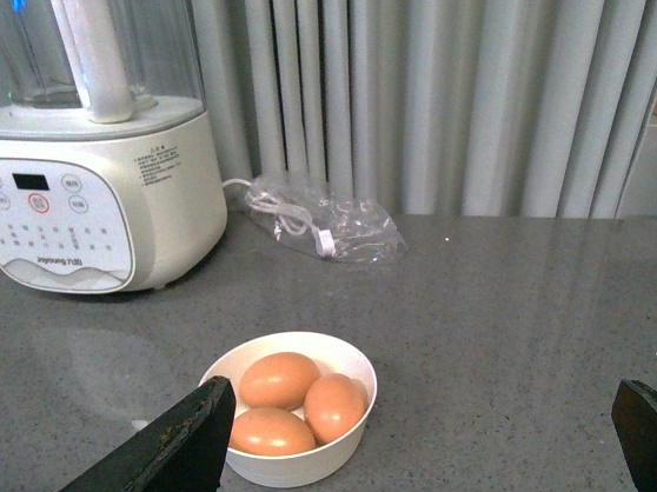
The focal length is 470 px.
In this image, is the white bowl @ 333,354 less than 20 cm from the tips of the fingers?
No.
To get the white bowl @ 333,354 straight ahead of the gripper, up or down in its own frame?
Down.
